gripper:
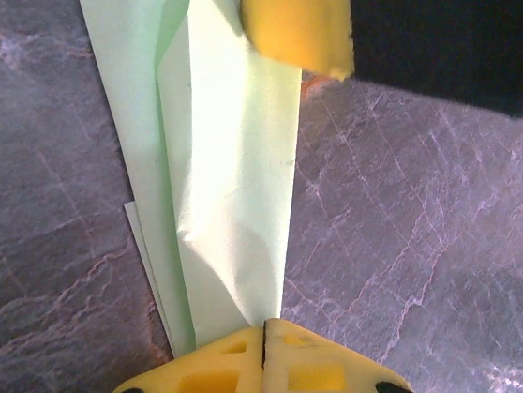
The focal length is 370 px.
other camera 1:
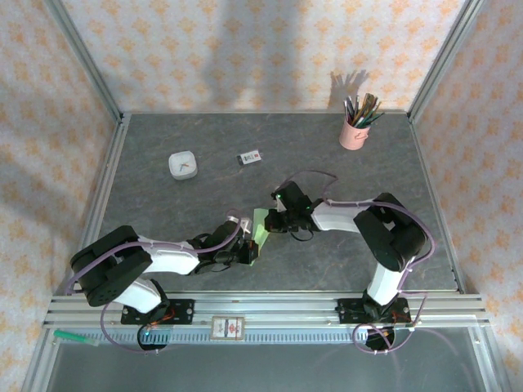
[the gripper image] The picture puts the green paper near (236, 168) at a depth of 0.09 metres.
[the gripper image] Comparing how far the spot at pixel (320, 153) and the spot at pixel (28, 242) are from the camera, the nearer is the spot at pixel (28, 242).
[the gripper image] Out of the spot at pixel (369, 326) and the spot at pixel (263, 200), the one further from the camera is the spot at pixel (369, 326).
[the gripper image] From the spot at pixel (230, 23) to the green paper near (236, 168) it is 0.04 metres.
